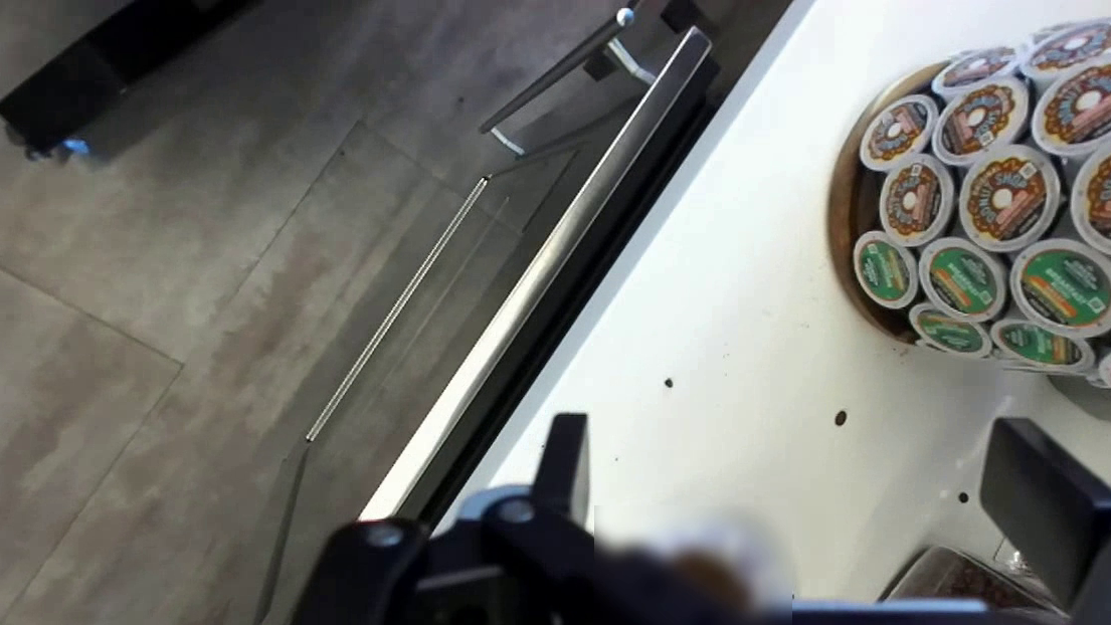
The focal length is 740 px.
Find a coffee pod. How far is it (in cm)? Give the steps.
Position in the image: (916, 199)
Opposite edges: (916, 154), (916, 245)
Span in pixels = 245 − 154 = 91 px
Real span ≈ 5.0 cm
Distance = focal length × real span ÷ span in pixels = 740 × 5.0 ÷ 91 = 40.7 cm
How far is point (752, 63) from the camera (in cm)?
48.4
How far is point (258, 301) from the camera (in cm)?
114.4
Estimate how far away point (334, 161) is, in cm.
114.4
